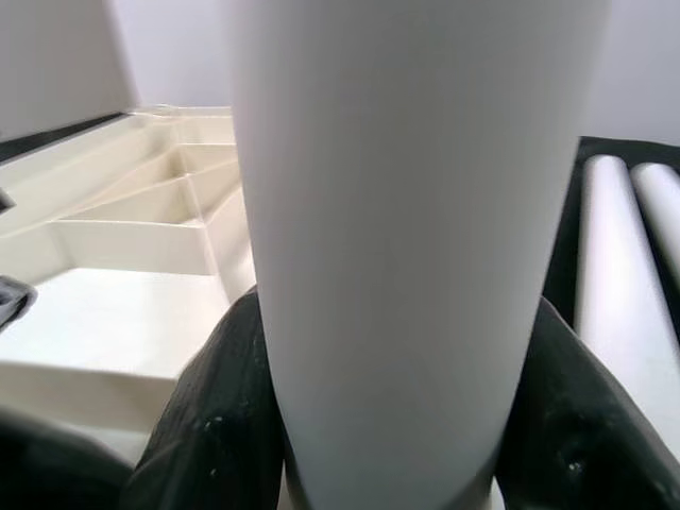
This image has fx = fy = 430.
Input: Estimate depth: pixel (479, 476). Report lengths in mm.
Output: Roughly 62 mm.
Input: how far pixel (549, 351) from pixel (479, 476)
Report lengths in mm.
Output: Roughly 21 mm.
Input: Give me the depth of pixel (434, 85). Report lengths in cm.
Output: Roughly 5.4 cm.
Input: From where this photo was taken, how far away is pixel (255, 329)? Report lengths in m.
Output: Roughly 0.064 m.
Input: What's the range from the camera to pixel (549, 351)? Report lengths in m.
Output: Roughly 0.061 m.
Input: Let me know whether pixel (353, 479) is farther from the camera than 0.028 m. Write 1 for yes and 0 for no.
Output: 1
